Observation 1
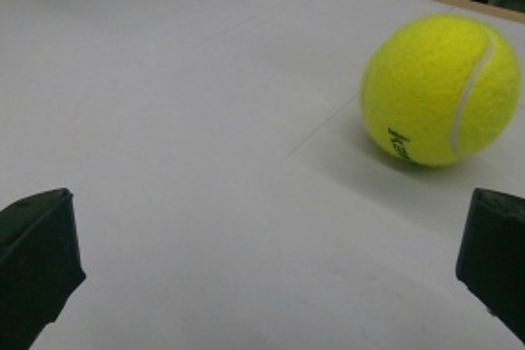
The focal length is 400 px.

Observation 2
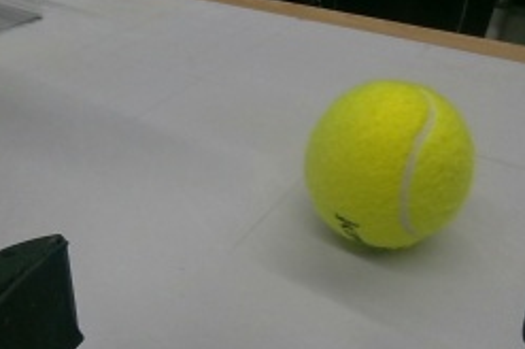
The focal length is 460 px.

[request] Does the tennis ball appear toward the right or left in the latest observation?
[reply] Right.
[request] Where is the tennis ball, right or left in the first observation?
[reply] Right.
